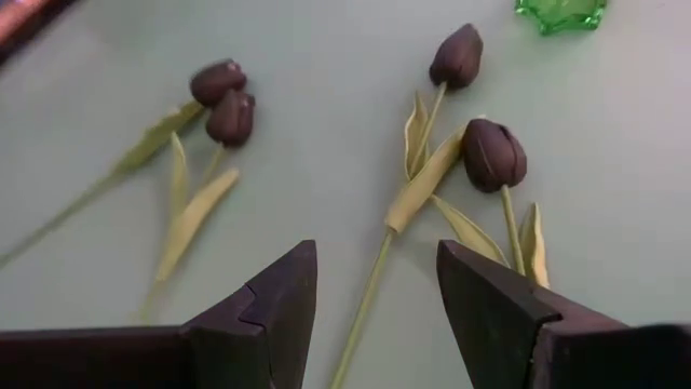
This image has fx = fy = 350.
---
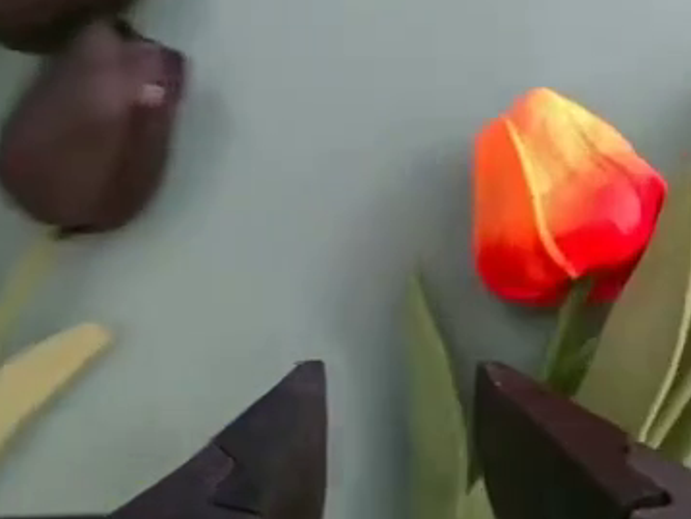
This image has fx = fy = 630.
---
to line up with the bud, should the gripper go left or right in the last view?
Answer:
left
